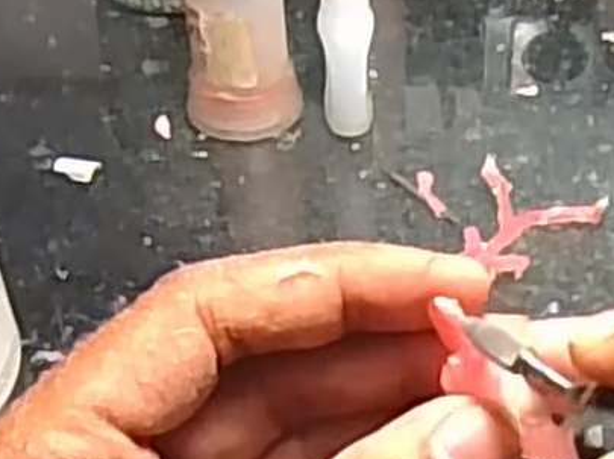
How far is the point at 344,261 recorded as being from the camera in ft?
0.640

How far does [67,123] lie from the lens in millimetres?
457

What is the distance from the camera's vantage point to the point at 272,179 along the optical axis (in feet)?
1.394

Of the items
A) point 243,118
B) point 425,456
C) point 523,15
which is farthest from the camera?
point 523,15

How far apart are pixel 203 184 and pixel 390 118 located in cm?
7.7

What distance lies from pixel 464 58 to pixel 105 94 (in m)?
0.147

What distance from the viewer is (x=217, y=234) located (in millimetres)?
404

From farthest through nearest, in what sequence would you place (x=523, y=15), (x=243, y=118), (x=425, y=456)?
(x=523, y=15) > (x=243, y=118) > (x=425, y=456)

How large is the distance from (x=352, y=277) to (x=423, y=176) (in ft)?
0.724

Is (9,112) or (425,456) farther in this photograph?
(9,112)

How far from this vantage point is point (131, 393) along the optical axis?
0.187 meters

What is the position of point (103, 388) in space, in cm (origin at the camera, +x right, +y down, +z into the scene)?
(-3.2, 2.5, 18.6)

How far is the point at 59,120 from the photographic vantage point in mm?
459

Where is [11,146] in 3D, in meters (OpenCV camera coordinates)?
(-0.109, -0.031, 0.441)

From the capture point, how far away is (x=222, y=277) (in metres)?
0.194

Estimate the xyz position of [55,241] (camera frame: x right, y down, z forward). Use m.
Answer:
(-0.085, 0.004, 0.402)

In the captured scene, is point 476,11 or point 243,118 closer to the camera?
point 243,118

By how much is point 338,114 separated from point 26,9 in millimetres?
173

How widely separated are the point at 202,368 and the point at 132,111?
282mm

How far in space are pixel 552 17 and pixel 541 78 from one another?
47 mm

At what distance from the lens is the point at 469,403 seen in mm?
191

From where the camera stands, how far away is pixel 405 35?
496 millimetres

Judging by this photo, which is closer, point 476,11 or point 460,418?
point 460,418
